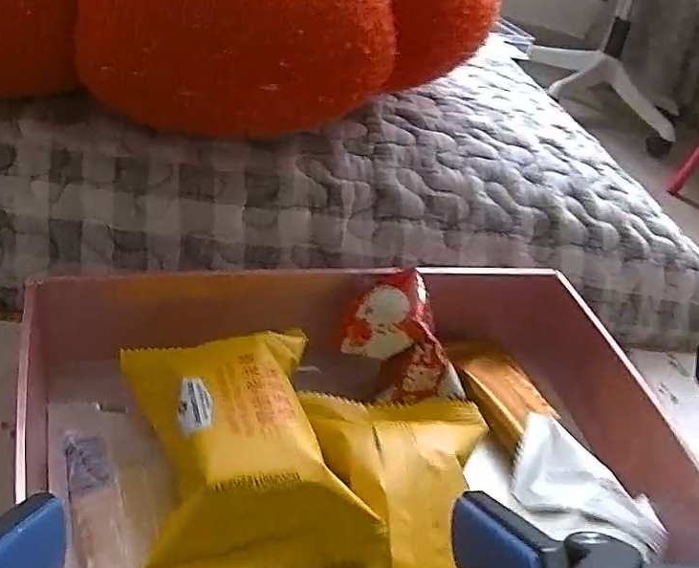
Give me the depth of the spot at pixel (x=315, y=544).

20.2 cm

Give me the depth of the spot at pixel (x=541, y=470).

23.6 cm

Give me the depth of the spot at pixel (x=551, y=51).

186.2 cm

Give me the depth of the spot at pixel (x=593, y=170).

41.6 cm

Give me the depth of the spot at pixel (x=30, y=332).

23.7 cm

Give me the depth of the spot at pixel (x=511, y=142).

40.3 cm

